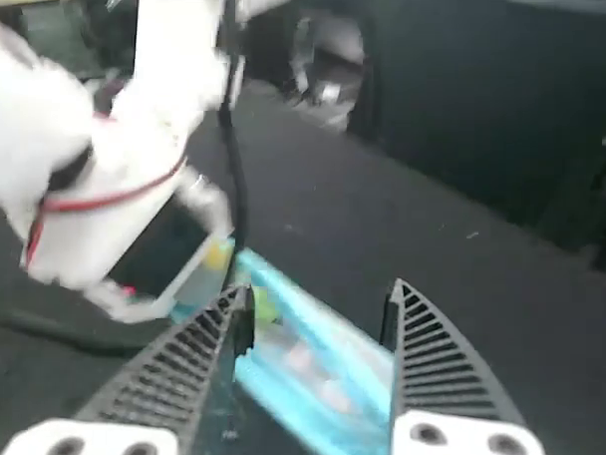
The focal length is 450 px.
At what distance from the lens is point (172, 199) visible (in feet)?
0.441

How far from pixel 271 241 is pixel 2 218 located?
27.2 cm

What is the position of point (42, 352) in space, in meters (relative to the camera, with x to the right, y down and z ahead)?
(-0.195, 0.093, 0.337)

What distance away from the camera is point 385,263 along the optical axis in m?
0.419

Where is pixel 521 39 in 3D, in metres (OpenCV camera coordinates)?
(0.273, -0.235, 0.568)

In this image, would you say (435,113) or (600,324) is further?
(435,113)

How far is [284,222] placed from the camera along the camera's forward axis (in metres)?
0.460

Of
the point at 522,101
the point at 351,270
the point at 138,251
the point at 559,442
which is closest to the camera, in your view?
the point at 138,251

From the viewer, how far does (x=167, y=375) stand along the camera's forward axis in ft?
0.291

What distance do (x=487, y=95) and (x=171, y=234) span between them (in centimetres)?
61.5

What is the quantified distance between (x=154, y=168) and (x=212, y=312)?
0.047 meters

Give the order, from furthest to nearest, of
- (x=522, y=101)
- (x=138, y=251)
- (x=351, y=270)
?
1. (x=522, y=101)
2. (x=351, y=270)
3. (x=138, y=251)

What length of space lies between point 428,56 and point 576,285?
39.3 centimetres

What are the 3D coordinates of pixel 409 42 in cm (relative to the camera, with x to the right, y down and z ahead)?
(15.4, -26.9, 65.8)

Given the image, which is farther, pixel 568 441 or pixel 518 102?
pixel 518 102

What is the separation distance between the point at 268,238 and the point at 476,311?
0.196 m

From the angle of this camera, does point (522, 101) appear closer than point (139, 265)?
No

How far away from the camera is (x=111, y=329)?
35.3 cm

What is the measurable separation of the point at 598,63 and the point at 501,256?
30.0 cm

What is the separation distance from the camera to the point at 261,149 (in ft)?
1.860

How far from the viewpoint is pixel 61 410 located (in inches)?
11.99

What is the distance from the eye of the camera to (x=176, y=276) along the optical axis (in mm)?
147

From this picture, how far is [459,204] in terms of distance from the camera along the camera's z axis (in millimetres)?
492
